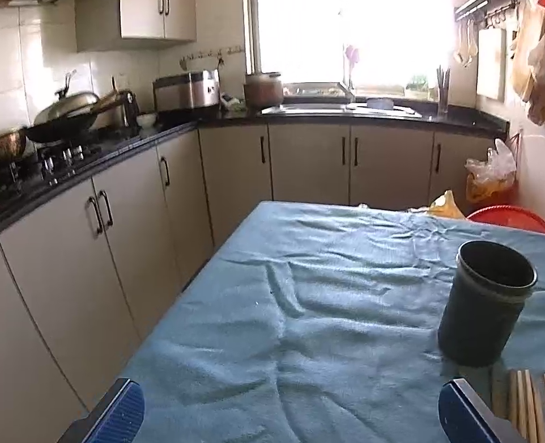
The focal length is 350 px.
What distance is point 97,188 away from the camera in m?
1.019

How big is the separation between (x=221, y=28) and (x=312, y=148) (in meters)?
1.078

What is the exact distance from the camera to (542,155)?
0.908 meters

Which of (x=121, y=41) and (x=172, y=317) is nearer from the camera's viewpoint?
(x=172, y=317)

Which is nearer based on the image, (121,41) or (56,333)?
(56,333)

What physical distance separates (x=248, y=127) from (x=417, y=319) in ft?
4.482

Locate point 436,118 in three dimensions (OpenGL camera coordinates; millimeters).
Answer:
(719, 487, -1400)

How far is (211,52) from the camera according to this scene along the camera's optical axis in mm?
1989

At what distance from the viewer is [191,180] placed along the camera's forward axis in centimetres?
162.6

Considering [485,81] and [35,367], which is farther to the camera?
[485,81]

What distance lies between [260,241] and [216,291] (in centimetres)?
13.8

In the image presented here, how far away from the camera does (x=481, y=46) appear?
1.388 m

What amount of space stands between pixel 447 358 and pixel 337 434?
141 millimetres

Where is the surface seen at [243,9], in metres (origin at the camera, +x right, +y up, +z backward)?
(-0.188, 1.298, -1.837)

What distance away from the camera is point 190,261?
1665 millimetres

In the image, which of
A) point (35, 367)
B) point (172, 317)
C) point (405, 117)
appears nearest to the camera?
point (172, 317)

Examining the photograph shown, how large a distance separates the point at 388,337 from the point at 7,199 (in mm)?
988

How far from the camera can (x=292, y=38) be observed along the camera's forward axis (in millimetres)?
1947

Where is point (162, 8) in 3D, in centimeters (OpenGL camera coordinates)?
(-59.6, 117.6, -157.3)

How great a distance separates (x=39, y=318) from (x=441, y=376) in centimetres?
95.6

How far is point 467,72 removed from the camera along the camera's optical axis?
1.564 meters

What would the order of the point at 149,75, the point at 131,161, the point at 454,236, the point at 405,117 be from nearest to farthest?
the point at 454,236 → the point at 131,161 → the point at 405,117 → the point at 149,75

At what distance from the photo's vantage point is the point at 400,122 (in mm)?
1377
